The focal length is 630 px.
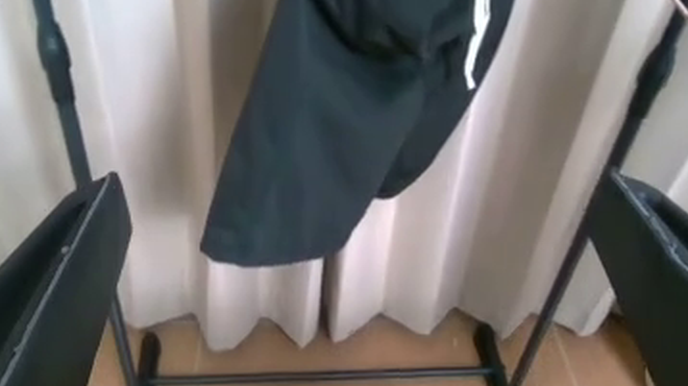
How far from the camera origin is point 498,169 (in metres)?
1.209

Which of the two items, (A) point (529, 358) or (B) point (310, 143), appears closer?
(B) point (310, 143)

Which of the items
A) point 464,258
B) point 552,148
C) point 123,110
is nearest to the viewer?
point 123,110

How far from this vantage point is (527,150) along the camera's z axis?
45.17 inches

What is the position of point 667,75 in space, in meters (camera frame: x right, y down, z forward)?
(0.399, -0.145, 0.797)

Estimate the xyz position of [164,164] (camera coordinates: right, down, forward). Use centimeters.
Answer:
(-31.3, -5.0, 107.8)

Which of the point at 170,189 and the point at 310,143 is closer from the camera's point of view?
the point at 310,143

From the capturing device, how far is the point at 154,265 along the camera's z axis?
4.092ft

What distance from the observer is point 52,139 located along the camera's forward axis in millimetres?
1045

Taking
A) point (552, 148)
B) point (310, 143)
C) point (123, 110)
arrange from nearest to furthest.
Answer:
1. point (310, 143)
2. point (123, 110)
3. point (552, 148)

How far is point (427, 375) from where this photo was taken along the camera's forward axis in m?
1.377

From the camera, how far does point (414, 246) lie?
128.0cm

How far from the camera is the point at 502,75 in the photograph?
3.433ft

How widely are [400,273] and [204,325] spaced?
1.426 feet

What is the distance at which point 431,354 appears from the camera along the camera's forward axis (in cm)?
143.2

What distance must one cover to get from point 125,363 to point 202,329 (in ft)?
0.850

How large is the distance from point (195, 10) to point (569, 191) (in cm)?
75.2

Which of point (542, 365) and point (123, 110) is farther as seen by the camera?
point (542, 365)

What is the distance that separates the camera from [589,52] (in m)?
0.989

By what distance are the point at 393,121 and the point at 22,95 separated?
2.064 ft

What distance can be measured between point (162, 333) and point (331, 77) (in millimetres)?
1015

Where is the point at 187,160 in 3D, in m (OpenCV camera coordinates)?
(-0.274, -0.056, 1.083)

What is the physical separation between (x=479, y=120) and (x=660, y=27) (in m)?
0.315
